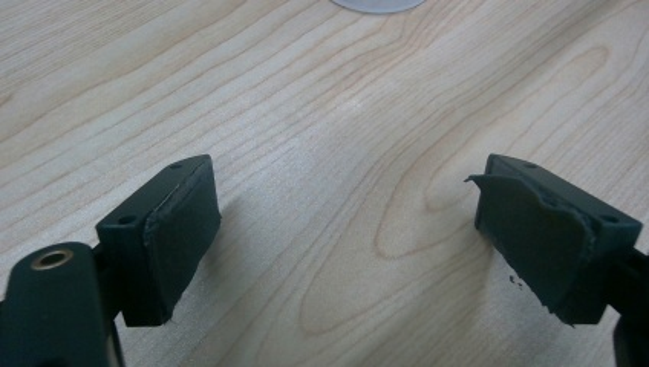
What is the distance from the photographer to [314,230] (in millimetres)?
108

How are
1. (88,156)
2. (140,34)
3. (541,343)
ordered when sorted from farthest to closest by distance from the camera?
(140,34), (88,156), (541,343)

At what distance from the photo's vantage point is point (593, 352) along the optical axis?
0.317 ft

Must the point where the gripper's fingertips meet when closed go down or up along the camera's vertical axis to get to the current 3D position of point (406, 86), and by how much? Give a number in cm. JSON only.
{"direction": "up", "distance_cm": 4.0}

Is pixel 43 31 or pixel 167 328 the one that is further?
pixel 43 31

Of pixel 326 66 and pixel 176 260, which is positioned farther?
pixel 326 66

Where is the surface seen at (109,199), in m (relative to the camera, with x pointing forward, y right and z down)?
(0.112, -0.073, 0.005)

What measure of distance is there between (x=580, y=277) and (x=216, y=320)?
0.302ft

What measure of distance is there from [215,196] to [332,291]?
45 millimetres

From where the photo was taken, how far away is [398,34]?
138mm

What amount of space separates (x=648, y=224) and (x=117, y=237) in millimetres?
155

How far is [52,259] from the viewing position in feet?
0.214

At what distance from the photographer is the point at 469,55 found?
0.443ft

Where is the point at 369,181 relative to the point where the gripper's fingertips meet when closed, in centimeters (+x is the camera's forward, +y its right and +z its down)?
(0.3, 0.6, -0.3)

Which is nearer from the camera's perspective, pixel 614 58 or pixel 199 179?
pixel 199 179

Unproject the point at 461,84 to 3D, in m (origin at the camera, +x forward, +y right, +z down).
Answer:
(0.130, 0.054, -0.039)

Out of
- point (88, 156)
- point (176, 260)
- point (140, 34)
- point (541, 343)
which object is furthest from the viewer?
point (140, 34)

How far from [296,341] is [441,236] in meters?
0.056

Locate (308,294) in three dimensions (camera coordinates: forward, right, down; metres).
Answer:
(0.101, -0.005, 0.034)

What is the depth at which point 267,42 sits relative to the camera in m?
0.137

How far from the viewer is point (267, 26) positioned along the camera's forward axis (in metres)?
0.140

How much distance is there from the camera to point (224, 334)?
0.319ft

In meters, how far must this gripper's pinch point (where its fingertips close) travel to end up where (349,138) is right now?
0.021

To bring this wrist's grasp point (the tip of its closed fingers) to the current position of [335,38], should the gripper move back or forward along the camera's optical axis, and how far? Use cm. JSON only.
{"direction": "forward", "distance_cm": 2.6}

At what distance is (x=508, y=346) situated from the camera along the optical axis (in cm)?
9.7

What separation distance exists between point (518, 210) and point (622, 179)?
0.223 ft

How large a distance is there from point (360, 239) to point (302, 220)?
0.020 metres
